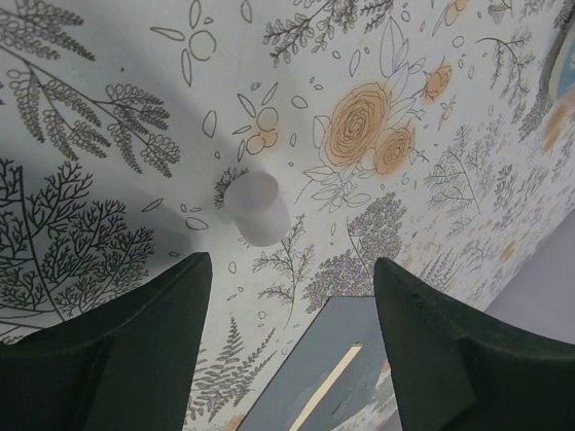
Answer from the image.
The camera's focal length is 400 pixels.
Tell me the distance from the viewpoint to the point at <224, 168>.
(A) 0.141 m (B) 0.099 m (C) 0.199 m (D) 0.070 m
Answer:
(A) 0.141 m
Tell me the distance from the viewpoint to the point at <165, 154>.
(A) 0.122 m (B) 0.062 m (C) 0.240 m (D) 0.032 m
Answer:
(A) 0.122 m
Tell me the distance from the viewpoint to the point at <84, 268>.
(A) 0.249 m (B) 0.064 m (C) 0.033 m (D) 0.127 m
Answer:
(D) 0.127 m
Tell me the distance from the viewpoint to the point at <436, 223>.
(A) 0.313 m (B) 0.161 m
Answer:
(A) 0.313 m
Tell me the distance from the viewpoint to the point at <315, 32>.
(A) 0.132 m (B) 0.273 m (C) 0.064 m
Answer:
(A) 0.132 m
Tell me the distance from the viewpoint to the point at <342, 123>.
(A) 0.047 m (B) 0.089 m (C) 0.168 m (D) 0.025 m
Answer:
(C) 0.168 m
Measure how far the point at <84, 268> and the point at <165, 154> are from each other.
(A) 0.081 m (B) 0.044 m
Answer:
(B) 0.044 m
